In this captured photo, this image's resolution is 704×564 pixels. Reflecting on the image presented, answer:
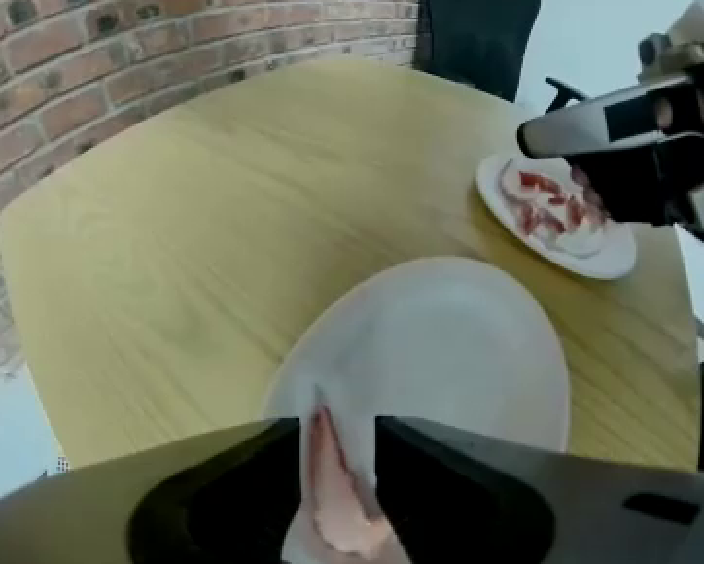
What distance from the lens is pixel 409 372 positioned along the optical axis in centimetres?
14.2

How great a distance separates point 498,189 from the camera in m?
0.226

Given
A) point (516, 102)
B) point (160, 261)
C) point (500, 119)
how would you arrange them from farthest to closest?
point (516, 102) > point (500, 119) > point (160, 261)

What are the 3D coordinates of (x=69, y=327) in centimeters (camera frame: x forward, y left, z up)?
(13.5, 17.4, -3.0)

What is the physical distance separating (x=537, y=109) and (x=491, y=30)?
1.464 feet

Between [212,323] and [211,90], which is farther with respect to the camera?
[211,90]

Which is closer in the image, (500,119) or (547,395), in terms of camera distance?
(547,395)

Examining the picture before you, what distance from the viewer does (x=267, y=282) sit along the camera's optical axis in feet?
0.544

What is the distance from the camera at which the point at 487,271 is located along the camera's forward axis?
16.0 cm

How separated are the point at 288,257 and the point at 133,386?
0.114m

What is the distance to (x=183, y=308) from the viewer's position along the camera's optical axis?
5.97 inches

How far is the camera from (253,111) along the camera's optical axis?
0.989ft

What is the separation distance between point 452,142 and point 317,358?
10.43 inches

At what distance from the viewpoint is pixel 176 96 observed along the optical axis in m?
0.447

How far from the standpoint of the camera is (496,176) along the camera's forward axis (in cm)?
23.7

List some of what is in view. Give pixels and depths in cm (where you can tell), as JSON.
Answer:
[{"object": "plate", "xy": [471, 339], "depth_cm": 15.0}, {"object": "shrimp", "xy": [345, 498]}]

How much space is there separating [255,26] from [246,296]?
2.139 feet

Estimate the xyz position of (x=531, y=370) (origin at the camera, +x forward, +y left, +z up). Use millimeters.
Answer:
(134, -91, -45)
